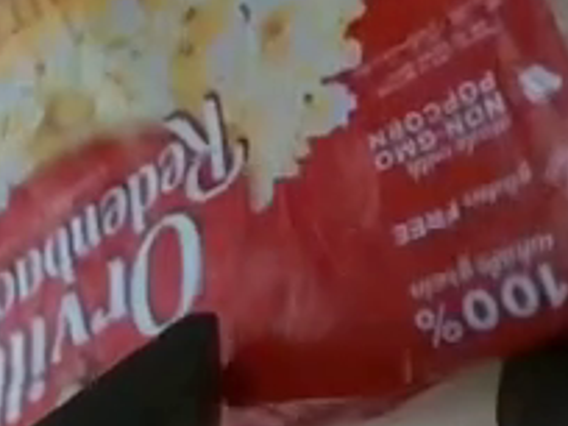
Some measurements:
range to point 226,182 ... 11.0cm
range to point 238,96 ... 11.1cm
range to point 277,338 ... 10.4cm
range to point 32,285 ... 12.5cm
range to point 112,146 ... 12.1cm
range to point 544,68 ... 9.1cm
